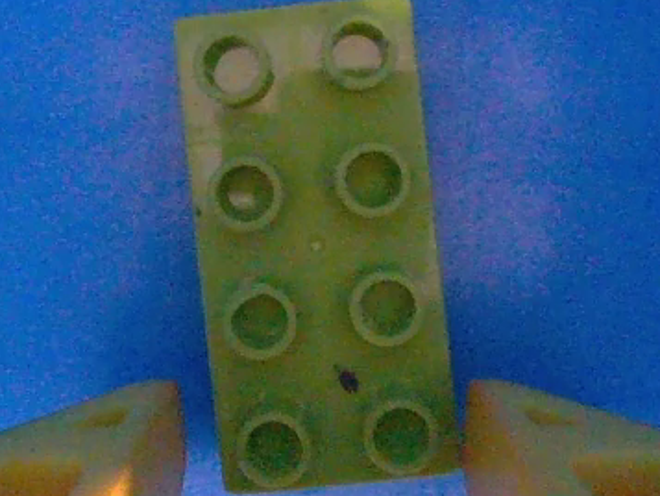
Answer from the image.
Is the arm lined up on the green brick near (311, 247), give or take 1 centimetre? no
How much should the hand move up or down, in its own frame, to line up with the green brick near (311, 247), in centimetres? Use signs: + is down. -2.3
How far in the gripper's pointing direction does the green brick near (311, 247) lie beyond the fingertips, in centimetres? 0.5
